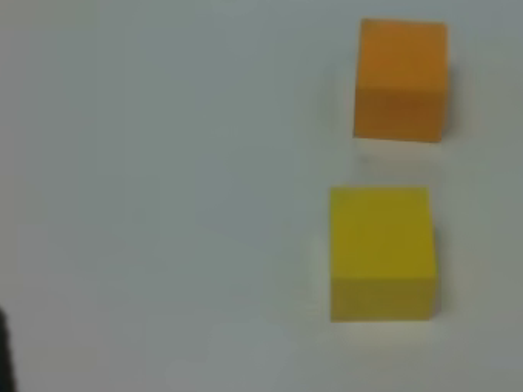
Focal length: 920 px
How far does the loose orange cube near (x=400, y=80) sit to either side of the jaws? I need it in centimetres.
Around 4.4 centimeters right.
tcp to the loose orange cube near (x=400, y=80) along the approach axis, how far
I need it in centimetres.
Roughly 27.7 centimeters.
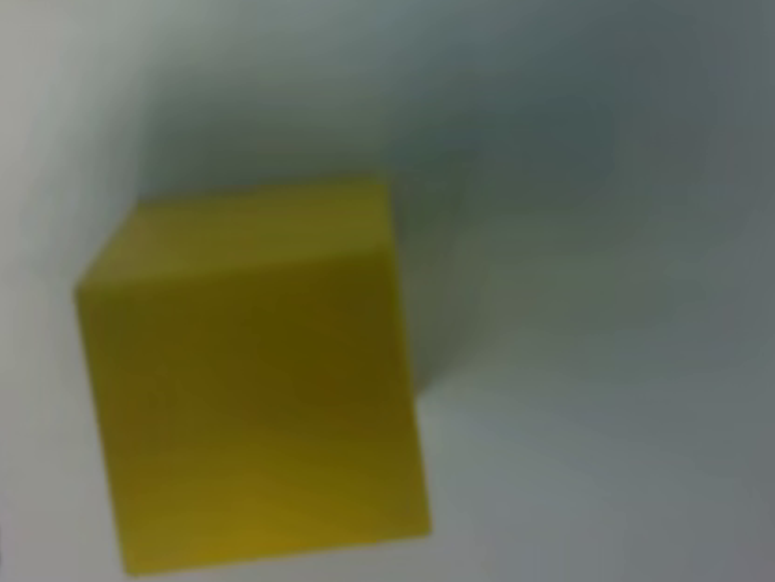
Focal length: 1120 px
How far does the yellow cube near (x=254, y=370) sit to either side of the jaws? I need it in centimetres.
Around 1.9 centimeters left.
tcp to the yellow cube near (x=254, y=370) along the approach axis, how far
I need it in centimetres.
Roughly 2.2 centimeters.
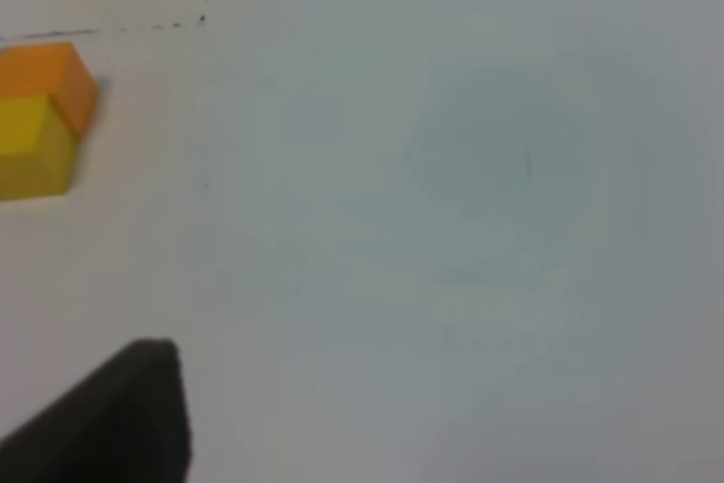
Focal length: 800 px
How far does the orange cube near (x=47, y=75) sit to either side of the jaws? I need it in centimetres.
Around 21.3 centimeters left.
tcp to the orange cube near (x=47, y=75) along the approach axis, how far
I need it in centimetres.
Roughly 33.8 centimeters.
